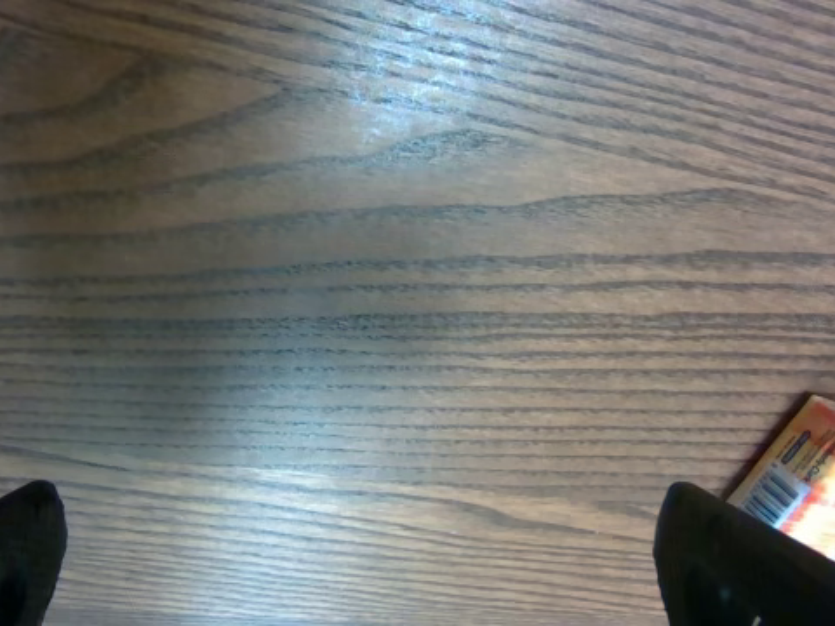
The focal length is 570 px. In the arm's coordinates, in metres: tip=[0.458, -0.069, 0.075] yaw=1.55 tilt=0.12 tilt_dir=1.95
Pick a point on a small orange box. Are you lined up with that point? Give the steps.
Small orange box: at (821, 487)
Going straight down, the gripper lands at: (316, 321)
Gap right in the image ≈ 0.172 m
Gap up in the image ≈ -0.061 m
Image right, in the arm's axes = (cos(yaw), sin(yaw)) = (cos(1.55), sin(1.55)) = (0.021, 1.000)
Image up, in the arm's axes = (-sin(yaw), cos(yaw)) = (-1.000, 0.021)
Move = gap right · image right + gap up · image up = 0.172 · (0.021, 1.000) + (-0.061) · (-1.000, 0.021) = (0.065, 0.171) m
New position = tip + move = (0.458, -0.069) + (0.065, 0.171) = (0.523, 0.102) m
Length of the move = √(0.065² + 0.171²) = 0.183 m
Lined up (within 0.02 m)? 0.183 ≥ 0.02, so no
